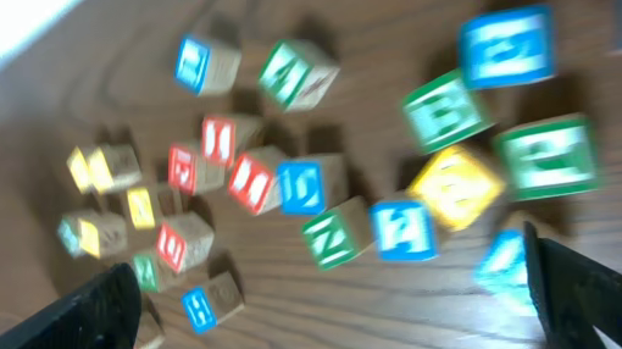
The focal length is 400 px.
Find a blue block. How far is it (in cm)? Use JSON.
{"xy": [404, 227], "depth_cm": 20.1}
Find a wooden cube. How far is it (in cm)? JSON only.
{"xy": [298, 73], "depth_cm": 22.5}
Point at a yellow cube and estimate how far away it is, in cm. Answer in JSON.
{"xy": [455, 186], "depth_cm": 18.5}
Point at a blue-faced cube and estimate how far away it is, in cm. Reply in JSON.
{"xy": [507, 37], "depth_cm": 16.6}
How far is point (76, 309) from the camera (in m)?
0.07
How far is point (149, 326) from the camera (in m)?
0.38
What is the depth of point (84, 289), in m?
0.08
